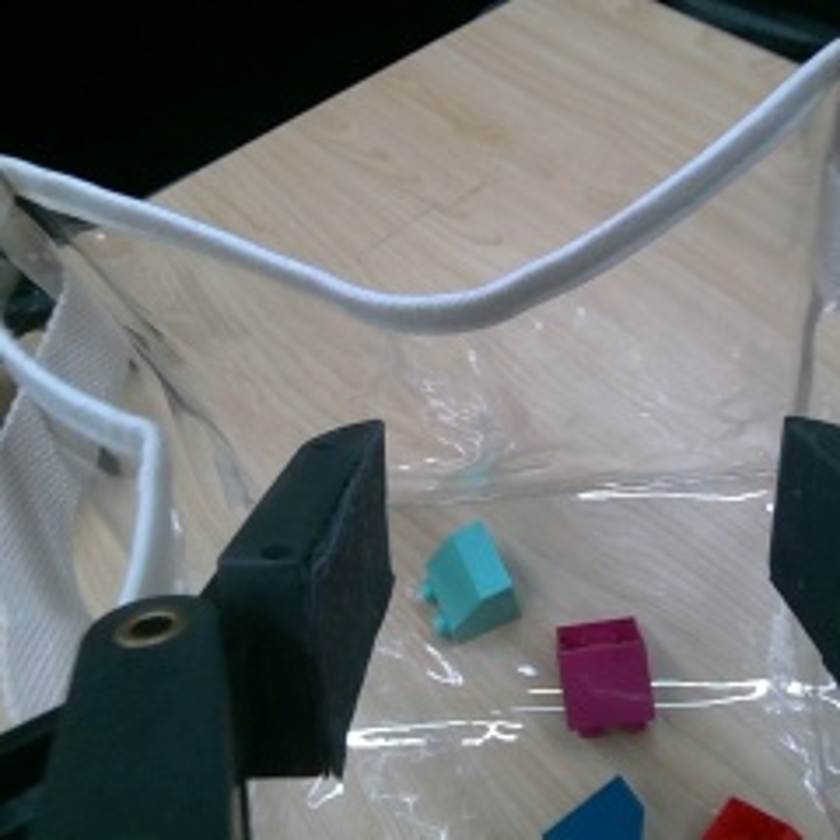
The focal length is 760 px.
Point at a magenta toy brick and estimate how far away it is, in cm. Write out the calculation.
Pixel: (603, 649)
Opposite edges: (598, 625), (612, 725)
Apparent size = √((612 - 598)² + (725 - 625)²) = 101 px
Real size ≈ 3.5 cm
Depth = focal length × real size / apparent size = 760 × 3.5 / 101 = 26.3 cm
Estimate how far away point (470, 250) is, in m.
0.434
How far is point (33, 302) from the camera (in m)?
0.376
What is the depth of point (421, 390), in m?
0.383
